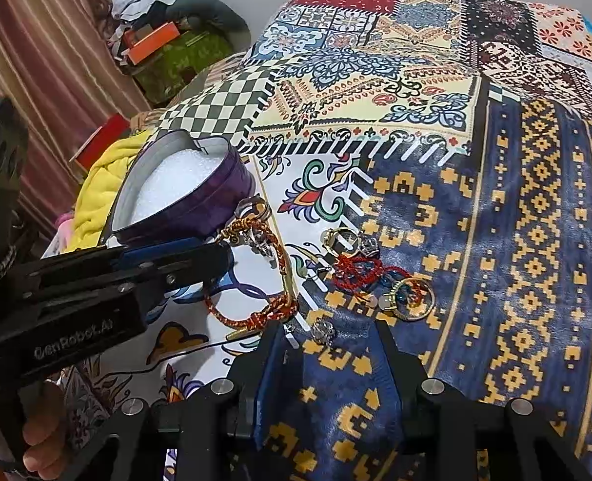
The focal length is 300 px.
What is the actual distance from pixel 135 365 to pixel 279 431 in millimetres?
95

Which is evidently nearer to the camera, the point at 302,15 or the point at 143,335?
the point at 143,335

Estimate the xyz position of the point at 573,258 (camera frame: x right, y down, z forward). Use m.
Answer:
(0.129, 0.007, 0.096)

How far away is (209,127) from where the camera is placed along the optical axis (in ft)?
0.877

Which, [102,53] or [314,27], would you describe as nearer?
[314,27]

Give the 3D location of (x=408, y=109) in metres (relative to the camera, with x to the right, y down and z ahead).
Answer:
(0.069, -0.085, 0.169)

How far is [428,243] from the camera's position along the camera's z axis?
0.140 m

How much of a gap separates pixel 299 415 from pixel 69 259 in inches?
6.20

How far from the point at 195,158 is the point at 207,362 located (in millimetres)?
148

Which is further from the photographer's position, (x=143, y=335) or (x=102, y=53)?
(x=102, y=53)

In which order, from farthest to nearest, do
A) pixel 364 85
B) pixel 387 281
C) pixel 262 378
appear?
pixel 364 85
pixel 387 281
pixel 262 378

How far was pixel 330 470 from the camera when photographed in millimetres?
84

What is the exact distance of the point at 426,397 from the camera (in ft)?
0.209

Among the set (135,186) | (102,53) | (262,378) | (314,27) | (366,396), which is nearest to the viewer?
(262,378)

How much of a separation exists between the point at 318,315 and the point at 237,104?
0.215 metres

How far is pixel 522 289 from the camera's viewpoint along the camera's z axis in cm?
10.6

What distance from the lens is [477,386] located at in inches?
3.60

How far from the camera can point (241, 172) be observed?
0.627 ft

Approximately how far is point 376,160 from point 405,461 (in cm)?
14.8

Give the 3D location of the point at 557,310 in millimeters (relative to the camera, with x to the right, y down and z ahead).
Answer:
(112, 29, 91)

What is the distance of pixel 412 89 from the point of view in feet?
0.598

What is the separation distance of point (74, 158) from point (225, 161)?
1.189 metres

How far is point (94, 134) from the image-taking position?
987 mm
